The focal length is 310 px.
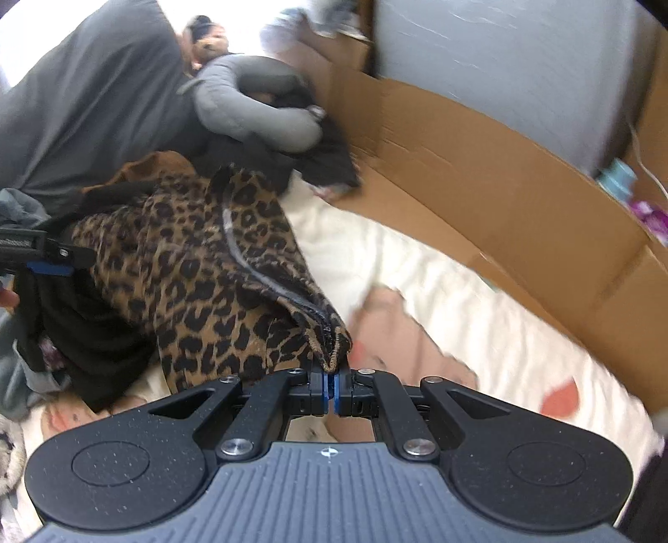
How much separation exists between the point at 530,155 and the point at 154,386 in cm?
58.8

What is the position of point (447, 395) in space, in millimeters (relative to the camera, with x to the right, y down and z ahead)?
(32, 32, 76)

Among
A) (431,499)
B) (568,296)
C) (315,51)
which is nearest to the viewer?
(431,499)

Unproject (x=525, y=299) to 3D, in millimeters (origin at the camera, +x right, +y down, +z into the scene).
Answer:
(311, 33, 418)

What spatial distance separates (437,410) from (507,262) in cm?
47.2

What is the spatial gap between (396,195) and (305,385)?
54.0 cm

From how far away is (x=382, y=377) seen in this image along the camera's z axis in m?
0.093

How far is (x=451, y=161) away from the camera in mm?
482

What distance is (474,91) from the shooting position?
376 mm

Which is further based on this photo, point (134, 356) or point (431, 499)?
point (134, 356)

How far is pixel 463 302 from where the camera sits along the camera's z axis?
40.1 centimetres

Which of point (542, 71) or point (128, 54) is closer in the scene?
point (542, 71)

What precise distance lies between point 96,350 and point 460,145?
626 mm

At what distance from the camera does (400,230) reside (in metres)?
0.516

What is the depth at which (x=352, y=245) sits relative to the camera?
46.0cm

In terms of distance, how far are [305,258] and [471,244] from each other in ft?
0.945

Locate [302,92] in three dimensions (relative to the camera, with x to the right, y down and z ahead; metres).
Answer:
(-0.060, -0.413, 0.601)

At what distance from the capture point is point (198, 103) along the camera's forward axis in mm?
462

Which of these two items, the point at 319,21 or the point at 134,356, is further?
the point at 319,21

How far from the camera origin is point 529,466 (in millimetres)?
42

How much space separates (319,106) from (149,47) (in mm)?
395

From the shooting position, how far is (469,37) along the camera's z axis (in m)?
0.318

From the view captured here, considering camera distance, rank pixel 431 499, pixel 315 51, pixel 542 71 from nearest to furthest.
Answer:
1. pixel 431 499
2. pixel 542 71
3. pixel 315 51
